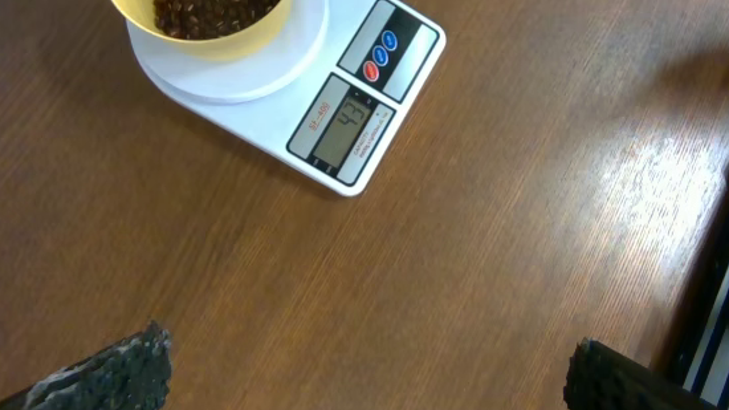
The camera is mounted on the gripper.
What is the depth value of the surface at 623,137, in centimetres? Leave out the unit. 33.8
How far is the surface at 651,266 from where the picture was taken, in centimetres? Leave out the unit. 31.9
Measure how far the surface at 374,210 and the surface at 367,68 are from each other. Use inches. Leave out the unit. 4.2
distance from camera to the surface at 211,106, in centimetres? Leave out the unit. 30.9
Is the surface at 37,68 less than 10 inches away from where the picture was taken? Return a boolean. False
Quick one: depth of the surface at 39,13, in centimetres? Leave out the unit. 34.4
